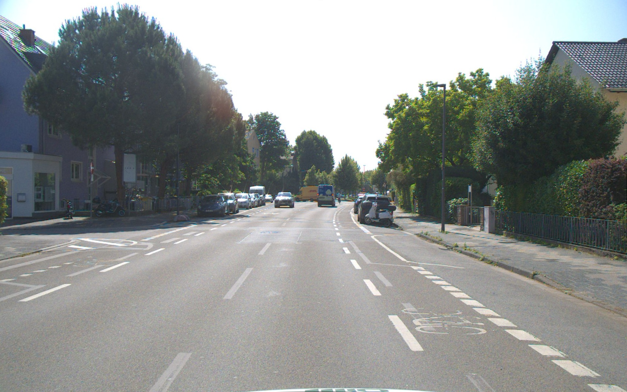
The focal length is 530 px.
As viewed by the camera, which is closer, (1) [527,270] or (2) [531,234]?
(1) [527,270]

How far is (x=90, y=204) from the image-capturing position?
131 ft

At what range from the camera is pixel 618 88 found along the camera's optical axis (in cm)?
2628

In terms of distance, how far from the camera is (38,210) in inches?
1201

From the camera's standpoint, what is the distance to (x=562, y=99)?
18685mm

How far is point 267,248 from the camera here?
14.5 meters

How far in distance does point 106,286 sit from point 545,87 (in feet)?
55.8

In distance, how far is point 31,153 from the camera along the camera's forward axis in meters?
29.8

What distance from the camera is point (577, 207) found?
15.4 metres

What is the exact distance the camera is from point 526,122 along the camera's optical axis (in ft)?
62.3

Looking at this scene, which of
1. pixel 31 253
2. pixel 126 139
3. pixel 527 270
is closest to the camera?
pixel 527 270

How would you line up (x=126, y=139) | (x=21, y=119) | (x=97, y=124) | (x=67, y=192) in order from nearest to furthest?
(x=97, y=124) < (x=126, y=139) < (x=21, y=119) < (x=67, y=192)

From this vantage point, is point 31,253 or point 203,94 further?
point 203,94

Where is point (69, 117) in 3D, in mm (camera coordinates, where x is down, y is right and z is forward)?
(-3941, -13735, 29042)

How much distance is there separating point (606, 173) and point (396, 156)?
2448 centimetres

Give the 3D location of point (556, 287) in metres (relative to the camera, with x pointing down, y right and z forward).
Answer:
(1.62, 4.26, 9.43)

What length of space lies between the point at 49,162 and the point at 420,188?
24248 mm

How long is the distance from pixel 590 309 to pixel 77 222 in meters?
25.1

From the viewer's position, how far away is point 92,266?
10.5 metres

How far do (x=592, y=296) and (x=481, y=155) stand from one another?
42.8ft

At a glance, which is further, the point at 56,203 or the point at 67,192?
the point at 67,192

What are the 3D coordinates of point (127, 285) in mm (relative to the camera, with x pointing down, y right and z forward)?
(1414, -3046, 8413)

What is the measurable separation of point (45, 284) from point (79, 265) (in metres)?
2.46
